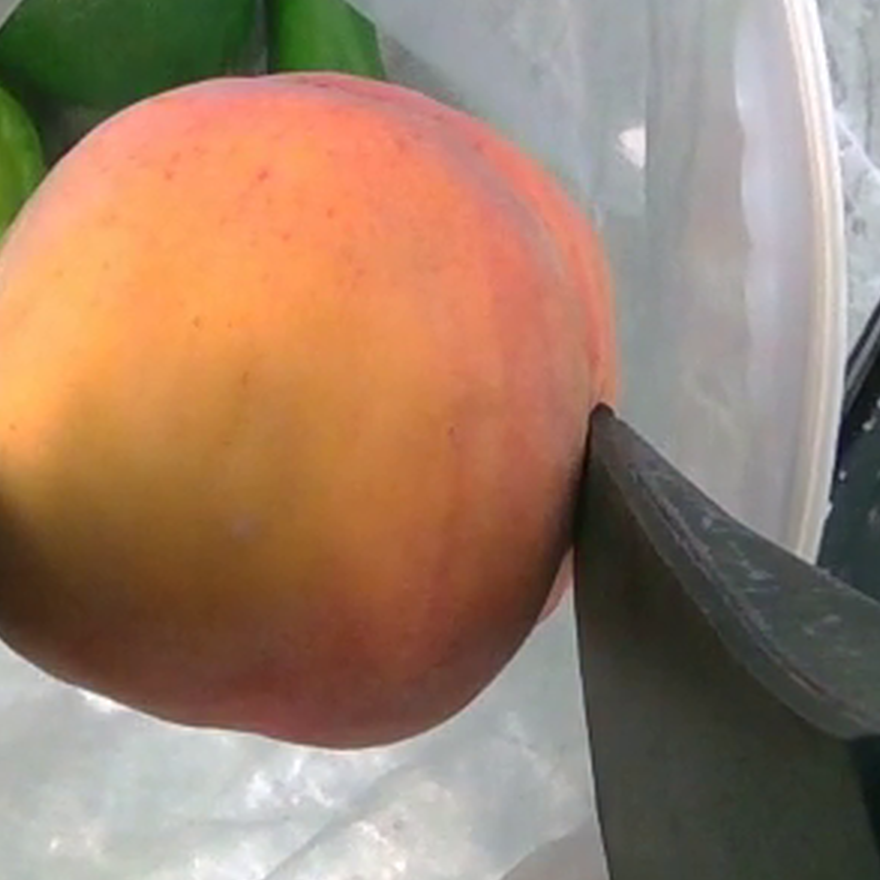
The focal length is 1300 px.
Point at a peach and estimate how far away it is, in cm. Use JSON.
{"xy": [283, 376], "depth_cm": 11.3}
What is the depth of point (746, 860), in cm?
8.1
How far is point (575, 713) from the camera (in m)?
0.301
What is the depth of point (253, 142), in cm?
12.5
